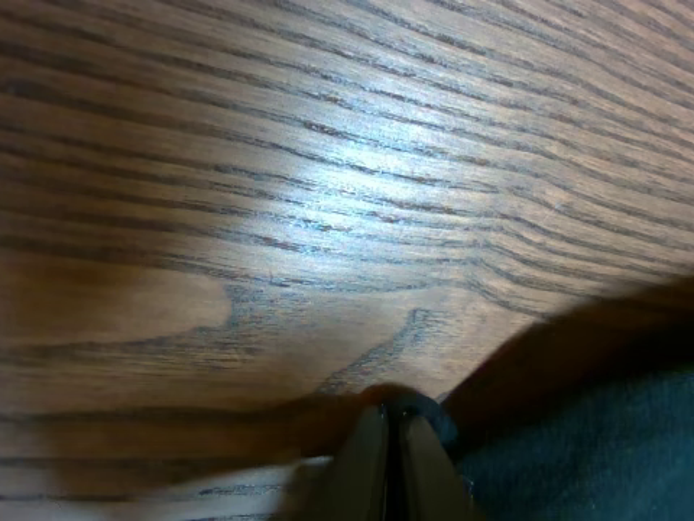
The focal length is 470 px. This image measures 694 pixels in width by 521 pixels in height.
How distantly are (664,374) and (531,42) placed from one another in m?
0.09

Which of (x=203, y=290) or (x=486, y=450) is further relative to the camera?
(x=486, y=450)

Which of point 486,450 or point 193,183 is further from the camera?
point 486,450

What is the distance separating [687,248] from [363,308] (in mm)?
87

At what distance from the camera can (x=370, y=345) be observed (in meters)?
0.10

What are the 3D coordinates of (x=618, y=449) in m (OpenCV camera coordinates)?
(0.065, 0.045, 0.106)

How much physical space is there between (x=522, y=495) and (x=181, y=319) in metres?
0.09

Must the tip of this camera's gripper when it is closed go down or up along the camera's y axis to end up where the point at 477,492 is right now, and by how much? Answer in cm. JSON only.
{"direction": "down", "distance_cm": 2.0}

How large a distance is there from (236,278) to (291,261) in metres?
0.01

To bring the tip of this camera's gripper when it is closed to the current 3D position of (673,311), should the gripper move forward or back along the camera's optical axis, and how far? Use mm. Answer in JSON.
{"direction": "forward", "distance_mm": 20}

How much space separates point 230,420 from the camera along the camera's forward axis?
0.09 m

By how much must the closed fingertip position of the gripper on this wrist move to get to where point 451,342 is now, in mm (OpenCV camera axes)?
(14, -16, 4)

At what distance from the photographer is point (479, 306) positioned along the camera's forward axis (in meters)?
0.10

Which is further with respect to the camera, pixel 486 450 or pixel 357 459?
pixel 486 450

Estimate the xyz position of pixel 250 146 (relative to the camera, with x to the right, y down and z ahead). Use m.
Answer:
(-0.016, -0.019, 0.082)

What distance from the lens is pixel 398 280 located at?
0.09 metres

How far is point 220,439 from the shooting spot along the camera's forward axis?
0.297 feet

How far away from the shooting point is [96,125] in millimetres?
76

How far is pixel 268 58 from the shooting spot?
8.0 cm

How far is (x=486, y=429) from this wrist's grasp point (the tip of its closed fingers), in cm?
2.7

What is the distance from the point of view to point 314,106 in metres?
0.08

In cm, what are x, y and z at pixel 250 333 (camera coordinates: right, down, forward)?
(-1.7, 1.3, 8.8)

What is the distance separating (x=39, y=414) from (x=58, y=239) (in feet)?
0.10

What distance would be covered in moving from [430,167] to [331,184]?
20 mm

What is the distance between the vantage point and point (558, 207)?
9.9cm
